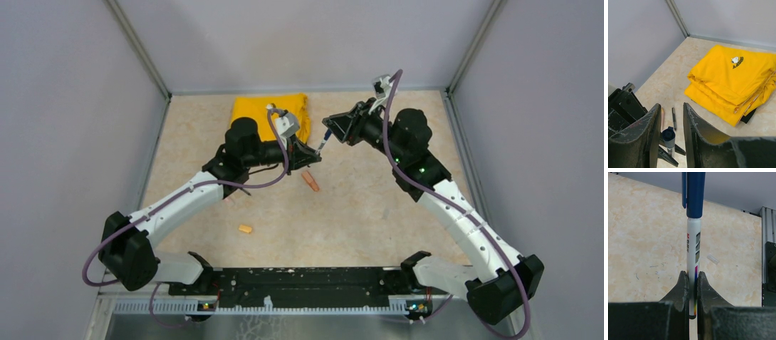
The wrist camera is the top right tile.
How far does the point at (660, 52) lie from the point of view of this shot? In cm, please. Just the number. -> 89.2
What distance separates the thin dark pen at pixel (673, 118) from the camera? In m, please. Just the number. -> 0.592
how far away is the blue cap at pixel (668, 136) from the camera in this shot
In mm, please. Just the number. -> 142
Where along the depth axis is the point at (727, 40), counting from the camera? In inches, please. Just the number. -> 30.5
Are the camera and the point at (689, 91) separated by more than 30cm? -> yes
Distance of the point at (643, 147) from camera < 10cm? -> yes
